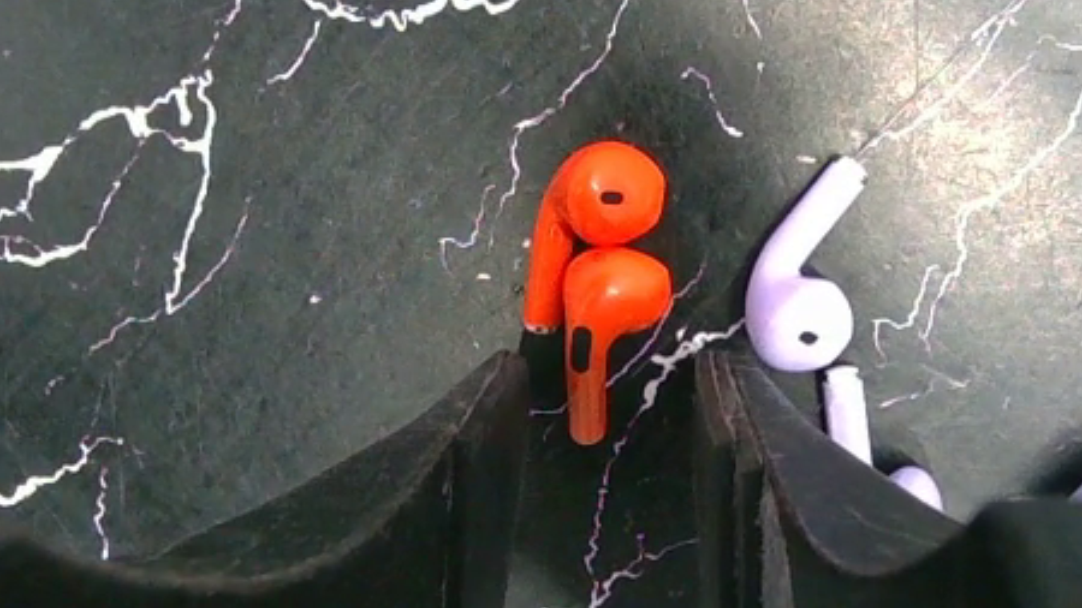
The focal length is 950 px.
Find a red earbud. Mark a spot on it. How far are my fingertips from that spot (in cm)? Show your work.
Where the fingertips would meet: pixel (609, 368), depth ≈ 14.9 cm
Red earbud: pixel (602, 203), depth ≈ 13.9 cm
Forward = object depth - fingertip depth = 13.9 - 14.9 = -1.0 cm
Right of the fingertips ≈ 0.0 cm
Down from the fingertips ≈ -2.5 cm
Straight-line distance = √(forward² + right² + down²) = √((-1.0)² + 0.0² + (-2.5)²) = 2.7 cm
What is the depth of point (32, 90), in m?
0.157
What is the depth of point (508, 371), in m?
0.130
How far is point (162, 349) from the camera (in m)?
0.162
